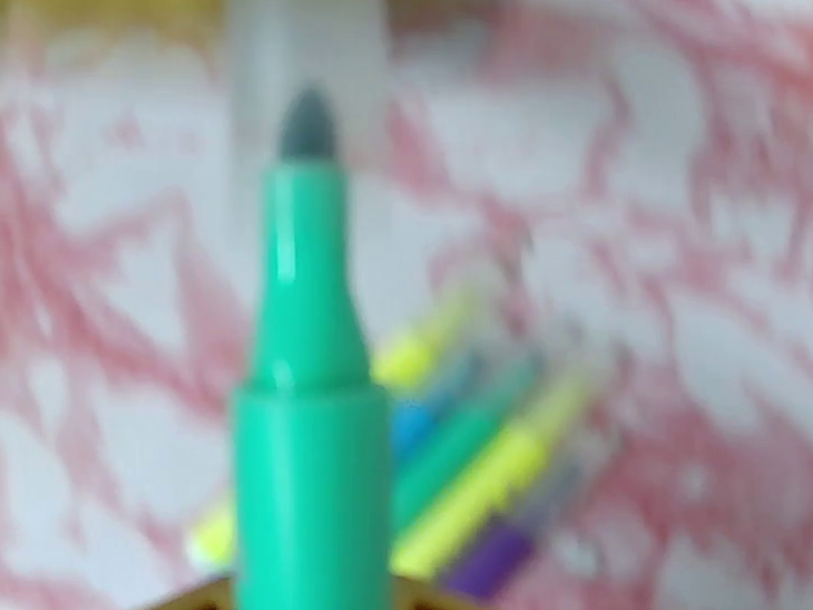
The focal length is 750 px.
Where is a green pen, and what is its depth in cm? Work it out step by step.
Position in the image: (310, 413)
Edge pixels: (236, 471), (390, 468)
Size in the image = sqrt((390 - 236)^2 + (471 - 468)^2) = 154 px
Actual size ≈ 1.3 cm
Distance = focal length * actual size / size in the image = 750 * 1.3 / 154 = 6.3 cm
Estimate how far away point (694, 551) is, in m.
0.182
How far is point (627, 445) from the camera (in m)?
0.204
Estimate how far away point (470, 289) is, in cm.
24.0
